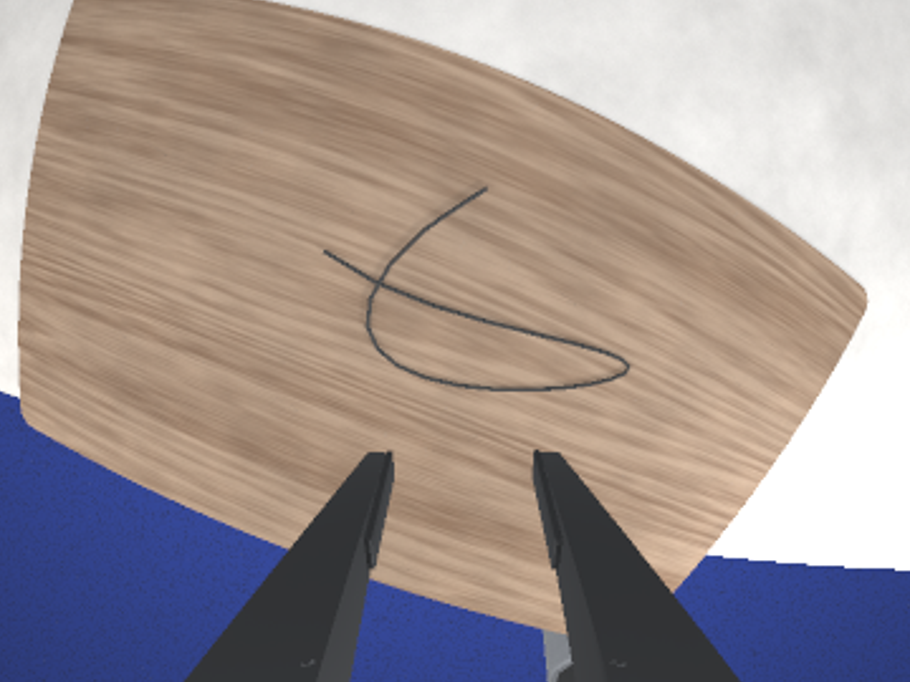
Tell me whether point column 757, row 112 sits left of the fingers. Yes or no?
No.

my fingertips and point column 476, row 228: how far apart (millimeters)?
Around 219 millimeters, I'd say.

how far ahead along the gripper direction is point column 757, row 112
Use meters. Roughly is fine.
Something like 0.21 meters.

